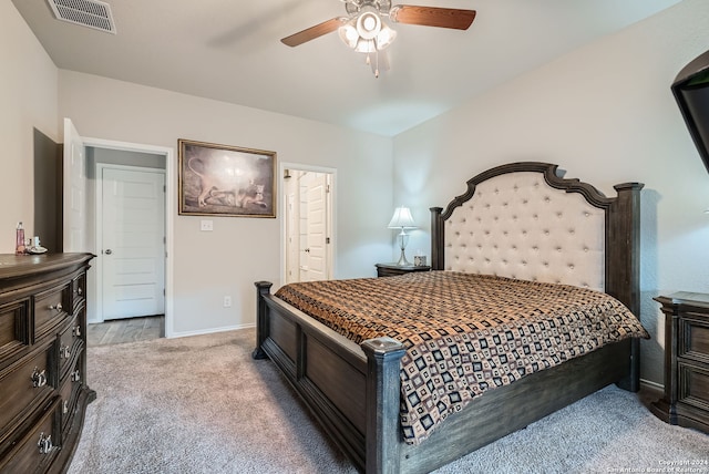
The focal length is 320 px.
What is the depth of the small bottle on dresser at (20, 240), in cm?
187.5
